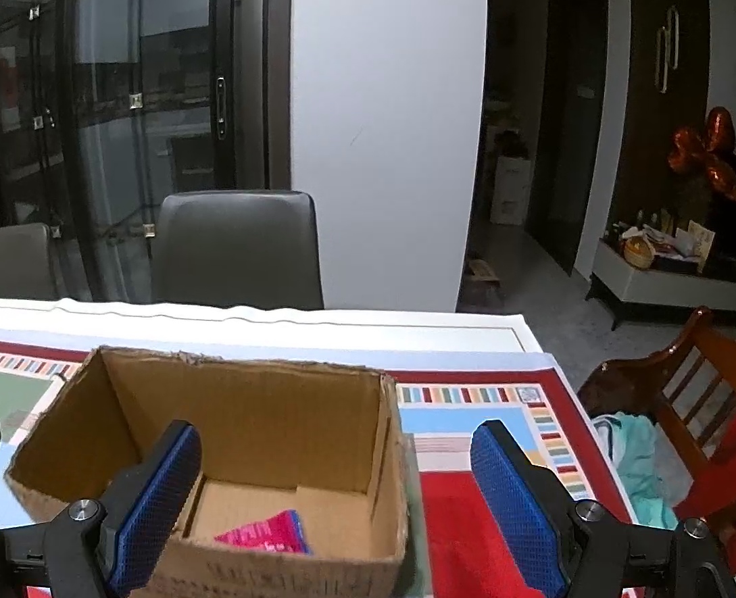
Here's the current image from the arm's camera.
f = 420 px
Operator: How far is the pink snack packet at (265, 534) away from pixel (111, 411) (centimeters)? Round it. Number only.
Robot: 16
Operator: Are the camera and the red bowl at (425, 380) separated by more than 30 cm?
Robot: not in this picture
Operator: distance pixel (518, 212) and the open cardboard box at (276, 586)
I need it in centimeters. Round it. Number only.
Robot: 351
